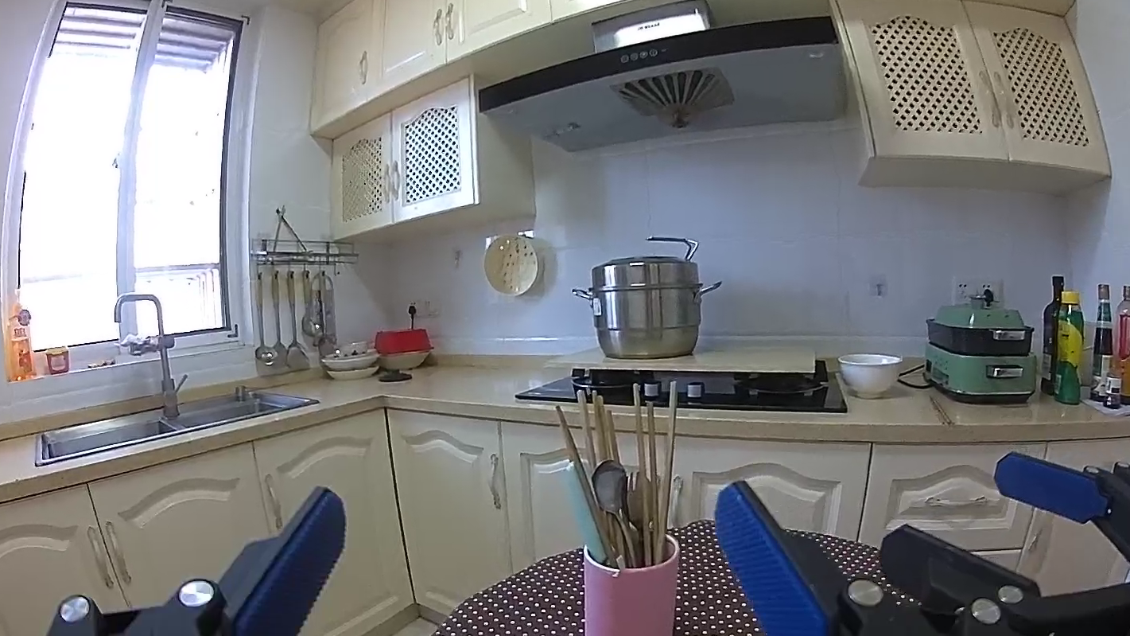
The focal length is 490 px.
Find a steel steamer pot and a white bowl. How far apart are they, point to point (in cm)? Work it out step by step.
Steel steamer pot: pixel (648, 310), depth ≈ 114.9 cm
White bowl: pixel (868, 375), depth ≈ 84.6 cm
Offset in the image plane ≈ 45.0 cm
Depth offset = 114.9 − 84.6 = 30.3 cm
Distance = √(offset in the image plane² + depth offset²) = √(45.0² + 30.3²) = 54.3 cm
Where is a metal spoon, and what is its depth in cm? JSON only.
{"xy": [610, 485], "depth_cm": 42.5}
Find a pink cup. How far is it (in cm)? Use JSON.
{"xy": [630, 608], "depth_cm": 35.3}
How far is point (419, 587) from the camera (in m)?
1.43
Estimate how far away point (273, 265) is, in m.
1.60
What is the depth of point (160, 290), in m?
1.33
